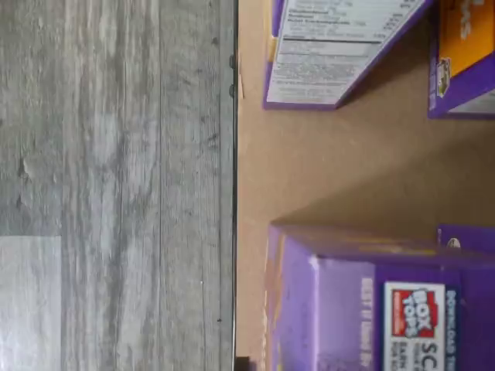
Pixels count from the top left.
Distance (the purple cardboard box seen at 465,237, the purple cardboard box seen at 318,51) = 5.6 inches
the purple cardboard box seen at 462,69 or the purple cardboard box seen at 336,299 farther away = the purple cardboard box seen at 462,69
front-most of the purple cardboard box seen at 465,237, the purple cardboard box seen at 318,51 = the purple cardboard box seen at 318,51
